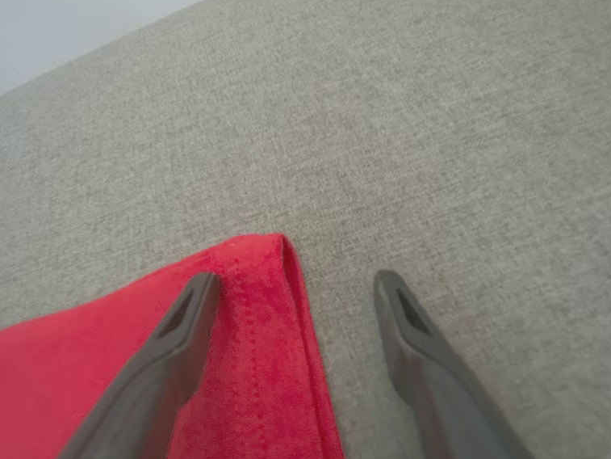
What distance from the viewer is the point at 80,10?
34.6 centimetres

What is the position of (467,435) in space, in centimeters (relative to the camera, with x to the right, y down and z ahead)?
(2.6, 3.3, 6.0)

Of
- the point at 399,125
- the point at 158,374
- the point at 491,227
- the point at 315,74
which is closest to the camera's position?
the point at 158,374

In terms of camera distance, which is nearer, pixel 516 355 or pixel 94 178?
pixel 516 355

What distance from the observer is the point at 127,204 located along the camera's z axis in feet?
0.433

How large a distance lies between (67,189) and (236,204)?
0.071 m

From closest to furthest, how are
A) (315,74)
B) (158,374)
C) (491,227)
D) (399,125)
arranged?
(158,374) → (491,227) → (399,125) → (315,74)

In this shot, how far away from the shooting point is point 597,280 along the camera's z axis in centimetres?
8.5

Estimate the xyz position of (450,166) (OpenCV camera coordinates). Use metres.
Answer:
(0.041, -0.018, 0.113)

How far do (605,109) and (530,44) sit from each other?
36mm

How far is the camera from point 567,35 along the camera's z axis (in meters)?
0.134

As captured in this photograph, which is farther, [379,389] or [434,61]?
[434,61]

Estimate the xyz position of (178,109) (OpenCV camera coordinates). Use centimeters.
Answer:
(-5.0, -4.7, 16.1)

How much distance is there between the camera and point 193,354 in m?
0.083

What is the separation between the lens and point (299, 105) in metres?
0.142

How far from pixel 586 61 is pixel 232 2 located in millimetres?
166

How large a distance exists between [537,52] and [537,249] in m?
0.076

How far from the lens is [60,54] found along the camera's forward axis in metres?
0.364

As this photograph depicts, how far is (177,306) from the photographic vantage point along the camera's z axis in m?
0.091

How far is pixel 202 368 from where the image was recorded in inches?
3.41

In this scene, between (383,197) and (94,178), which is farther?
(94,178)

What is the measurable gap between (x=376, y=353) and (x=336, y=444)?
2.1cm

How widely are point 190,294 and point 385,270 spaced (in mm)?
48
